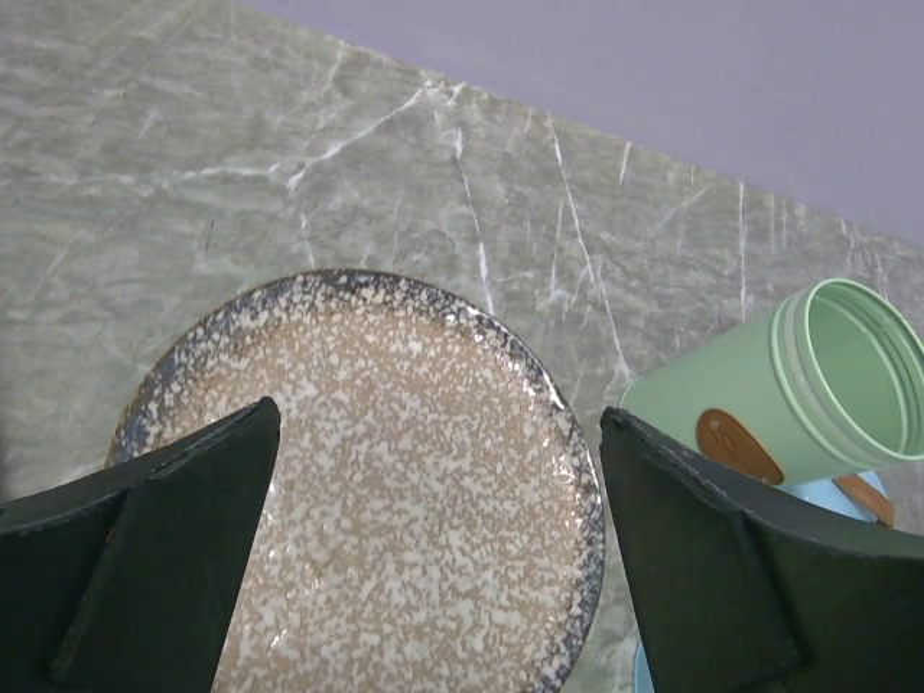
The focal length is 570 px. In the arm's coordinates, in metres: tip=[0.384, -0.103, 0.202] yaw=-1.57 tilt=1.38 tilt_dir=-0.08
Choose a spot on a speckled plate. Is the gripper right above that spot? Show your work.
Speckled plate: pixel (428, 552)
Where the gripper would land: (312, 528)
Gap right in the picture ≈ 0.064 m
Gap up in the picture ≈ -0.007 m
Picture right, in the arm's axes = (cos(yaw), sin(yaw)) = (cos(-1.57), sin(-1.57)) = (0.001, -1.000)
Picture up, in the arm's axes = (-sin(yaw), cos(yaw)) = (1.000, 0.001)
Move = gap right × picture right + gap up × picture up = 0.064 × (0.001, -1.000) + (-0.007) × (1.000, 0.001) = (-0.007, -0.064) m
New position = tip + move = (0.384, -0.103) + (-0.007, -0.064) = (0.377, -0.167) m
Length of the move = √((-0.007)² + (-0.064)²) = 0.064 m
Lined up (within 0.02 m)? 0.064 ≥ 0.02, so no
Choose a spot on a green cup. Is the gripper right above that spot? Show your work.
Green cup: pixel (819, 376)
Where the gripper would land: (312, 528)
Gap right in the picture ≈ 0.209 m
Gap up in the picture ≈ 0.066 m
Picture right, in the arm's axes = (cos(yaw), sin(yaw)) = (cos(-1.57), sin(-1.57)) = (0.001, -1.000)
Picture up, in the arm's axes = (-sin(yaw), cos(yaw)) = (1.000, 0.001)
Move = gap right × picture right + gap up × picture up = 0.209 × (0.001, -1.000) + 0.066 × (1.000, 0.001) = (0.066, -0.209) m
New position = tip + move = (0.384, -0.103) + (0.066, -0.209) = (0.450, -0.312) m
Length of the move = √(0.066² + (-0.209)²) = 0.219 m
Lined up (within 0.02 m)? 0.219 ≥ 0.02, so no
